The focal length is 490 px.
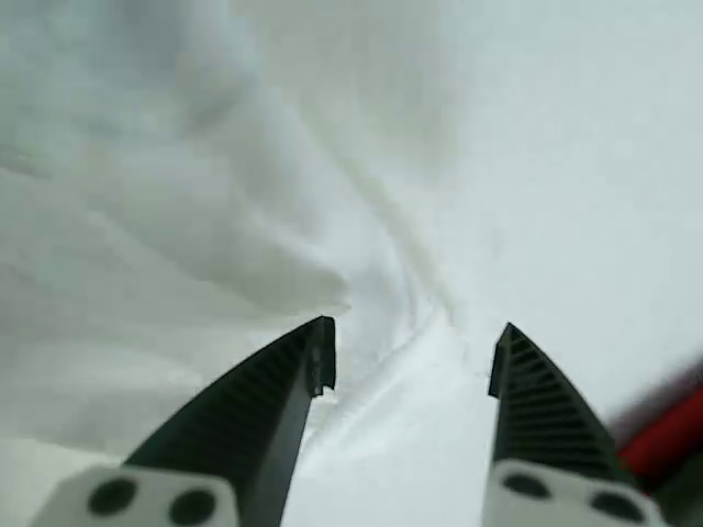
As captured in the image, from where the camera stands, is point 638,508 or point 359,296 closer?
point 638,508

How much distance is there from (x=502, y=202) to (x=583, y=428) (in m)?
0.089

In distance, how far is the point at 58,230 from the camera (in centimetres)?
15.6

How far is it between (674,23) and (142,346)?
0.198m

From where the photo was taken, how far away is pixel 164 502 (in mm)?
71

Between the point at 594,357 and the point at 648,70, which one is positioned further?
the point at 594,357

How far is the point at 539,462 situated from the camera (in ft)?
0.270

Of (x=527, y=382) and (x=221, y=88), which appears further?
(x=221, y=88)

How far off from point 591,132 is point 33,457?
0.730 ft

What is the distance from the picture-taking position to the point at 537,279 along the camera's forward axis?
0.172m

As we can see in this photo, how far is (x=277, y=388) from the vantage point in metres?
0.104

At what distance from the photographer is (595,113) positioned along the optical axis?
0.156 meters

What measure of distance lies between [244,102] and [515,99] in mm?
83

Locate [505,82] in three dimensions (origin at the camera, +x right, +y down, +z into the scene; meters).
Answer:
(0.044, -0.055, 0.151)

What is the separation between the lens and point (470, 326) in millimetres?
176

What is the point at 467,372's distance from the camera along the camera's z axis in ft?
0.595

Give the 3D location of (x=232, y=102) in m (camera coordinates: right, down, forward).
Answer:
(-0.039, -0.048, 0.148)
